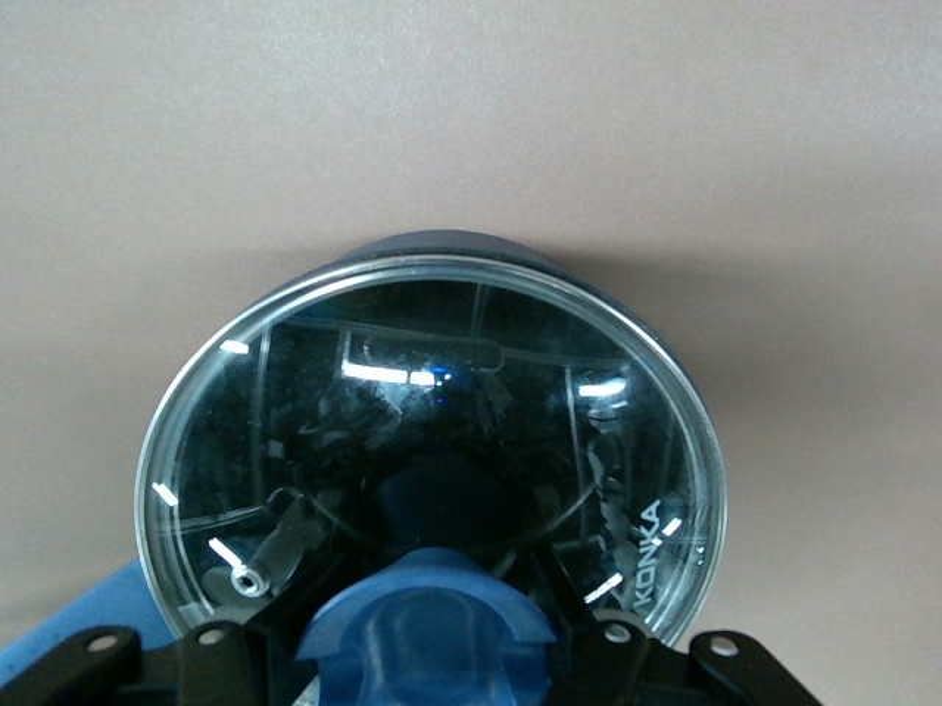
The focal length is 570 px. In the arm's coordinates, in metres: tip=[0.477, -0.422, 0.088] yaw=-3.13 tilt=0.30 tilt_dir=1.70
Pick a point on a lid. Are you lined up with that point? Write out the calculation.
Lid: pixel (443, 440)
Spot straight below the gripper: (439, 574)
Offset right in the image ≈ 0.001 m
Offset up in the image ≈ 0.024 m
Image right, in the arm's axes = (cos(yaw), sin(yaw)) = (cos(-3.13), sin(-3.13)) = (-1.000, -0.012)
Image up, in the arm's axes = (-sin(yaw), cos(yaw)) = (0.012, -1.000)
Move = offset right × image right + offset up × image up = 0.001 × (-1.000, -0.012) + 0.024 × (0.012, -1.000) = (-0.001, -0.024) m
Goal = tip + move = (0.477, -0.422) + (-0.001, -0.024) = (0.476, -0.446) m
Distance to move = √((-0.001)² + (-0.024)²) = 0.024 m
Lined up (within 0.02 m)? 0.024 ≥ 0.02, so no
